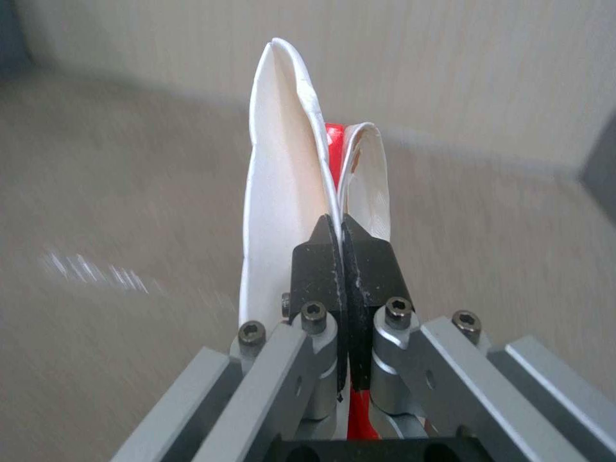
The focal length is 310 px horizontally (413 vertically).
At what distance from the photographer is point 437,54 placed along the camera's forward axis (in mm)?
557

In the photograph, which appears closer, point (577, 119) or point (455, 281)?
point (455, 281)

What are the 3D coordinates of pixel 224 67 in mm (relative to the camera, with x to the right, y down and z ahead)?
(-172, -255, 641)

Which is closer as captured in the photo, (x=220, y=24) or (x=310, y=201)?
(x=310, y=201)

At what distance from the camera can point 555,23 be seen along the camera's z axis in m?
0.497

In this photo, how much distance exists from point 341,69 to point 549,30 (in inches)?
13.52

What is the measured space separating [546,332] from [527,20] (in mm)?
396

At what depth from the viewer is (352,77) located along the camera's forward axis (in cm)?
60.9

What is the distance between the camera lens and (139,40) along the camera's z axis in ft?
2.098

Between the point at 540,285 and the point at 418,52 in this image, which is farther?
the point at 418,52

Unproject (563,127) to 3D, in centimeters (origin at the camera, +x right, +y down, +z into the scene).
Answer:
(47.7, -14.9, 58.3)

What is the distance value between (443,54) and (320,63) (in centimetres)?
22.4

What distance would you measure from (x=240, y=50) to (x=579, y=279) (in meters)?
0.610

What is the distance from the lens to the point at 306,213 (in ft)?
0.538

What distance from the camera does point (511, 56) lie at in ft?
1.758

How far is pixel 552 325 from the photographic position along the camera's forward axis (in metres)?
0.325

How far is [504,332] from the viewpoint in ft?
1.015
